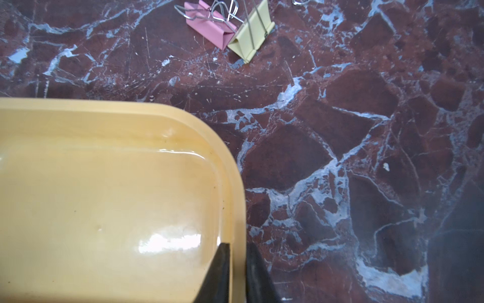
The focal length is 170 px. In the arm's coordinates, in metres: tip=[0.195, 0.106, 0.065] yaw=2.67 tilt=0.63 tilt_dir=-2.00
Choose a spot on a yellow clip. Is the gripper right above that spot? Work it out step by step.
Yellow clip: pixel (247, 40)
Spot straight below the gripper: (237, 249)
Error right in the picture ≈ 0.007 m
Error up in the picture ≈ 0.163 m
Picture right, in the arm's axes = (cos(yaw), sin(yaw)) = (cos(2.67), sin(2.67)) = (-0.891, 0.454)
Picture up, in the arm's axes = (-sin(yaw), cos(yaw)) = (-0.454, -0.891)
Move = error right × picture right + error up × picture up = 0.007 × (-0.891, 0.454) + 0.163 × (-0.454, -0.891) = (-0.080, -0.142) m
New position = tip + move = (0.195, 0.106) + (-0.080, -0.142) = (0.115, -0.036) m
Length of the move = √((-0.080)² + (-0.142)²) = 0.163 m
Lined up (within 0.02 m)? 0.163 ≥ 0.02, so no
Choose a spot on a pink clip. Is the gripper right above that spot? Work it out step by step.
Pink clip: pixel (217, 33)
Spot straight below the gripper: (237, 249)
Error right in the picture ≈ -0.024 m
Error up in the picture ≈ 0.176 m
Picture right, in the arm's axes = (cos(yaw), sin(yaw)) = (cos(2.67), sin(2.67)) = (-0.891, 0.454)
Picture up, in the arm's axes = (-sin(yaw), cos(yaw)) = (-0.454, -0.891)
Move = error right × picture right + error up × picture up = -0.024 × (-0.891, 0.454) + 0.176 × (-0.454, -0.891) = (-0.059, -0.168) m
New position = tip + move = (0.195, 0.106) + (-0.059, -0.168) = (0.136, -0.062) m
Length of the move = √((-0.059)² + (-0.168)²) = 0.178 m
Lined up (within 0.02 m)? 0.178 ≥ 0.02, so no
